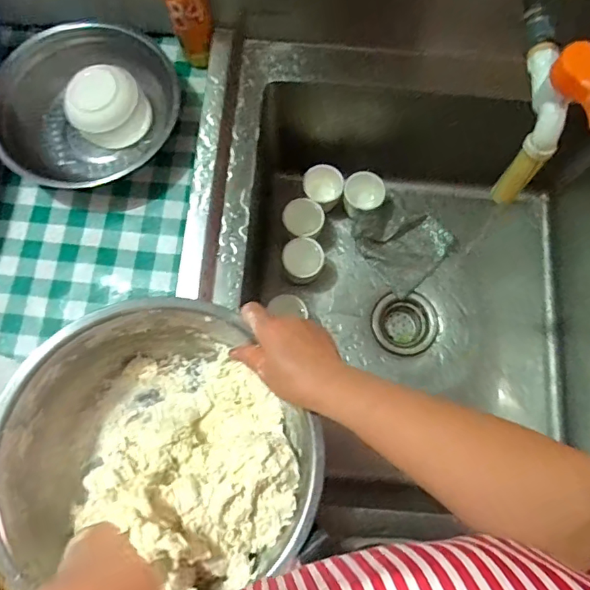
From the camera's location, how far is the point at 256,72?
678mm

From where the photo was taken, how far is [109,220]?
0.669m

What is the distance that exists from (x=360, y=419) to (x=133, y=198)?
45.0 cm

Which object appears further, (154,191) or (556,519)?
(154,191)

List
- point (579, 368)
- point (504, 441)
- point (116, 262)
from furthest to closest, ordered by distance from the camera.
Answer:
1. point (579, 368)
2. point (116, 262)
3. point (504, 441)

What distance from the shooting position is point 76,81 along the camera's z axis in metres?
0.644

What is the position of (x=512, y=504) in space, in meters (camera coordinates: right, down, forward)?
(0.141, 0.136, 0.324)

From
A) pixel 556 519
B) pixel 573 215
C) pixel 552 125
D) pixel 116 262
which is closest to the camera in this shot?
pixel 556 519

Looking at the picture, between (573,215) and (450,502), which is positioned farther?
(573,215)

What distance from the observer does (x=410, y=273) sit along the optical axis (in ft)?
2.886

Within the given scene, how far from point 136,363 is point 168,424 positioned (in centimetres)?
7.9

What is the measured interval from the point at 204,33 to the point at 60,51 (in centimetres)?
19.0

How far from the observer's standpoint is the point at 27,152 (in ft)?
2.241

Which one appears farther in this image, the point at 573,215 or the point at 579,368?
the point at 573,215

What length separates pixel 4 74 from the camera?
2.123ft

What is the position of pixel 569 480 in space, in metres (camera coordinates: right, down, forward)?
(0.171, 0.116, 0.313)

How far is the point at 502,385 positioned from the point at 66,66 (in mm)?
803

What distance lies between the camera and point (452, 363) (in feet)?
2.722

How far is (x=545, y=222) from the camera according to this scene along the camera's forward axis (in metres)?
0.897

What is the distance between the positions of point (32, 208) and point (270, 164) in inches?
13.57

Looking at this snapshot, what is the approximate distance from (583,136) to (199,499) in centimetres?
79.9

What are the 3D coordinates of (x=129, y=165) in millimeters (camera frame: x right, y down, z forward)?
(-226, -176, 682)

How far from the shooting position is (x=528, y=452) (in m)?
0.332
